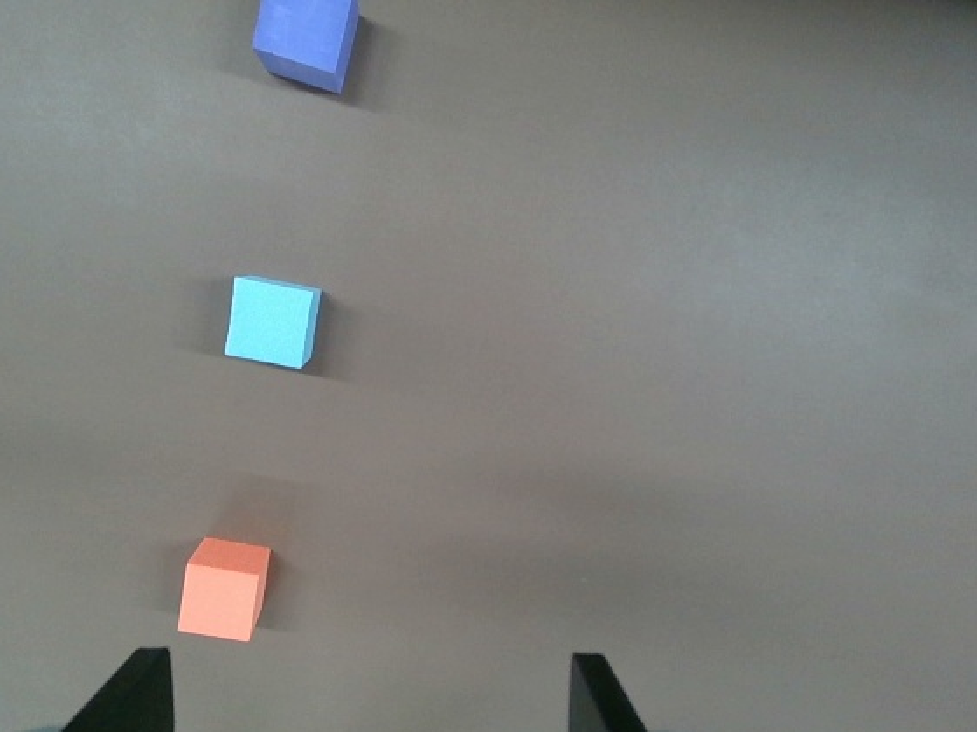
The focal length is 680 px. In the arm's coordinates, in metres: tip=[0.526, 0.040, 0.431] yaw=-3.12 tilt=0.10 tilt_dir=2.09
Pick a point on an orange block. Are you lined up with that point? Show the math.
Orange block: at (226, 572)
Spot straight below the gripper: (380, 390)
Gap right in the picture ~ -0.130 m
Gap up in the picture ~ -0.141 m
Picture right, in the arm's axes = (cos(yaw), sin(yaw)) = (cos(-3.12), sin(-3.12)) = (-1.000, -0.022)
Picture up, in the arm's axes = (-sin(yaw), cos(yaw)) = (0.022, -1.000)
Move = gap right * picture right + gap up * picture up = -0.130 * (-1.000, -0.022) + (-0.141) * (0.022, -1.000) = (0.127, 0.144) m
New position = tip + move = (0.526, 0.040) + (0.127, 0.144) = (0.653, 0.184) m
Distance to move = sqrt(0.127**2 + 0.144**2) = 0.192 m
Lined up (within 0.02 m)? 0.192 >= 0.02, so no
